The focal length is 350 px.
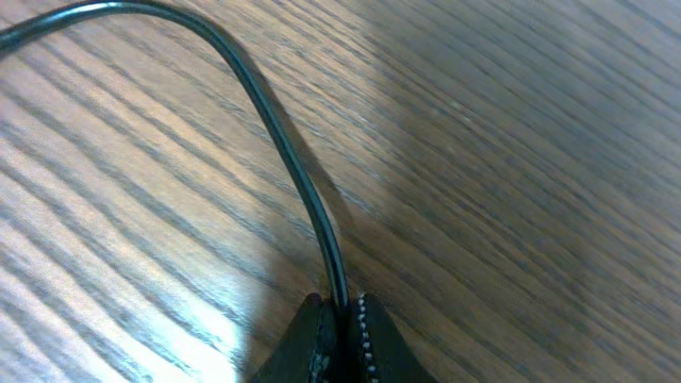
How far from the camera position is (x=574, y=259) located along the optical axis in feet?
0.351

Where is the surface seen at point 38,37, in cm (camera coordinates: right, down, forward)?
(-10.0, -5.1, 11.2)

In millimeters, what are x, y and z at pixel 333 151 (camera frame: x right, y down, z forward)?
(-3, -13, 110)

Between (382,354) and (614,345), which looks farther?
(614,345)

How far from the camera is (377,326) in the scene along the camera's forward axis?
7.5 centimetres

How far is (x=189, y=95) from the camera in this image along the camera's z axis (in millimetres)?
111

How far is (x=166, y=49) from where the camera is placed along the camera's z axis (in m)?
0.113

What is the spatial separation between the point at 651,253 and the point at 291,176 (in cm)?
11.6

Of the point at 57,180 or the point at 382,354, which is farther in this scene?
the point at 57,180

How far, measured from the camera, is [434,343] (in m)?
0.101

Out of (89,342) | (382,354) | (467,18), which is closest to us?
(382,354)

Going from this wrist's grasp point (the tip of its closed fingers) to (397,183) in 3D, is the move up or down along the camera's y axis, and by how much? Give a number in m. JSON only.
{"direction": "up", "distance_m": 0.036}

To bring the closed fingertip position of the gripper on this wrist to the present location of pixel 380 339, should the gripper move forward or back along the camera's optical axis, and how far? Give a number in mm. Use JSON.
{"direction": "back", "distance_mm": 27}

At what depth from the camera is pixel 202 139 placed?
109 mm

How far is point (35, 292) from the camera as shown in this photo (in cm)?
10.0

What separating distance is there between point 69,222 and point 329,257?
79mm

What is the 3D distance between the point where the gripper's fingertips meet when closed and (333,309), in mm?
3

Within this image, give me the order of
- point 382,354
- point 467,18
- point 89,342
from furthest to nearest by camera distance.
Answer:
point 467,18 > point 89,342 > point 382,354

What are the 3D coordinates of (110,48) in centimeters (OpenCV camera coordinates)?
(-7.7, -4.7, 11.3)

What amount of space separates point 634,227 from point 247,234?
122 mm

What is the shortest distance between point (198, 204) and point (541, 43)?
12.6cm

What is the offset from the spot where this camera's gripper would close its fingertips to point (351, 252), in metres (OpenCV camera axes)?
(0.004, -0.015, 0.009)

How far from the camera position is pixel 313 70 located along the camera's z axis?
11.4 cm

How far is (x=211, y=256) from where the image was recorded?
103mm

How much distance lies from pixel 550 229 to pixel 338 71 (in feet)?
0.277
